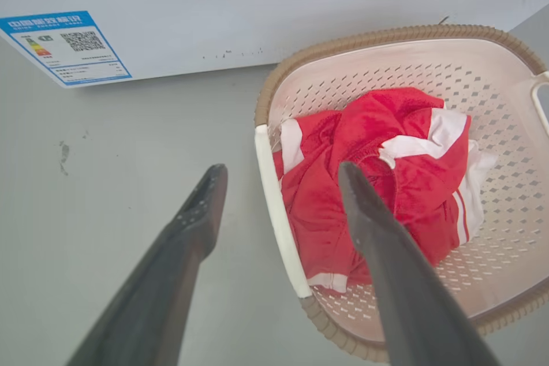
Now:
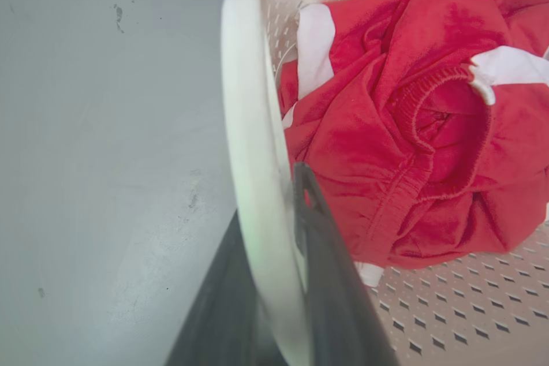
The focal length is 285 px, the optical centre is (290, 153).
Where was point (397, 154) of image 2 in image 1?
moved
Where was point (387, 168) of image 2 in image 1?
moved
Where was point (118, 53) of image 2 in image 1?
[56, 186]
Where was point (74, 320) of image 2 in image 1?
out of view
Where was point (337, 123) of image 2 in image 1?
moved
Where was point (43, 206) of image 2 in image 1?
out of view
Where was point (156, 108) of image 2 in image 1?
[100, 259]
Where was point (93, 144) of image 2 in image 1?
[10, 314]
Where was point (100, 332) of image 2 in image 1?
out of view
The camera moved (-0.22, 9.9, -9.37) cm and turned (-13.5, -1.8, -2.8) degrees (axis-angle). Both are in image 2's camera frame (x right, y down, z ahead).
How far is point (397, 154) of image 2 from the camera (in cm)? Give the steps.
Same point in image 1: it moved, so can't triangulate
Depth by eye ≈ 19.0 cm
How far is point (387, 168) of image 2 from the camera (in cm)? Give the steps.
Same point in image 1: it moved, so can't triangulate
Depth by eye ≈ 19.2 cm
